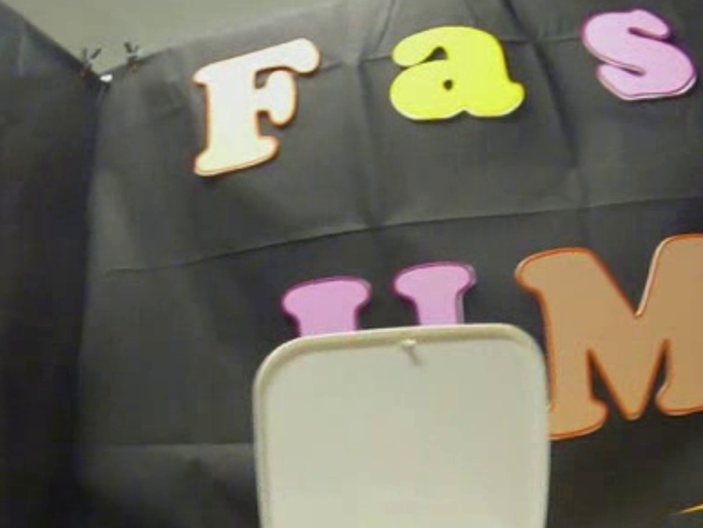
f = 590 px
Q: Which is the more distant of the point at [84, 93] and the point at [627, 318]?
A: the point at [84, 93]
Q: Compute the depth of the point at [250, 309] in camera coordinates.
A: 935 millimetres
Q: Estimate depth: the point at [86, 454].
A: 892 millimetres
